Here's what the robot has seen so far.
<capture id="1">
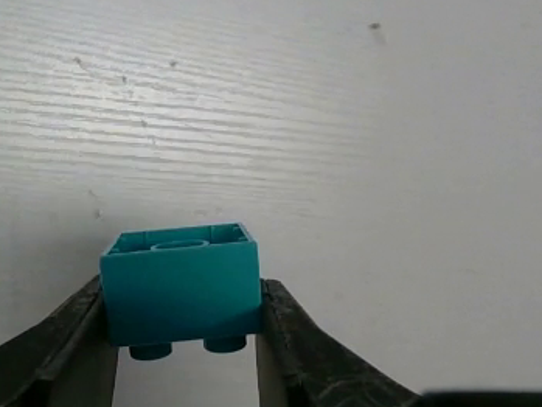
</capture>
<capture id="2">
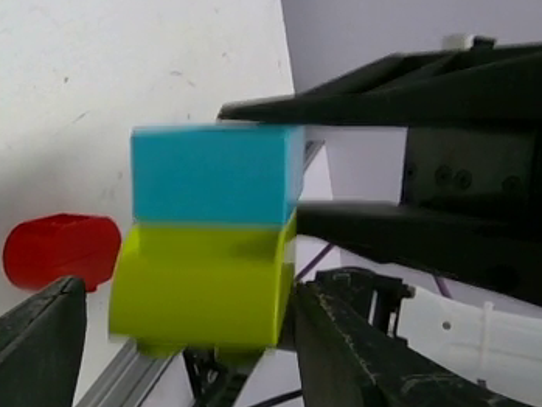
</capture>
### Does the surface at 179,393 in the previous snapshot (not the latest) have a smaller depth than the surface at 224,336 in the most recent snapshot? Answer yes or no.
no

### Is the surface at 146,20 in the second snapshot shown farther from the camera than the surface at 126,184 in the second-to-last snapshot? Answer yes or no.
yes

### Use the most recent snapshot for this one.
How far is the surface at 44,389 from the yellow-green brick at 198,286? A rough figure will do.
~35 mm

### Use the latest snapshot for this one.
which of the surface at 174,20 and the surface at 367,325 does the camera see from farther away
the surface at 174,20

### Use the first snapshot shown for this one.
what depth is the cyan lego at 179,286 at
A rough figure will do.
~123 mm

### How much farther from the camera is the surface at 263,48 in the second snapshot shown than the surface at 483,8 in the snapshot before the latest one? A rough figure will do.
328 mm

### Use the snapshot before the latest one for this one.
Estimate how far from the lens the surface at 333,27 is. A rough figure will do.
~266 mm

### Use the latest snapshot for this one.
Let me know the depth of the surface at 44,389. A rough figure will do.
~110 mm

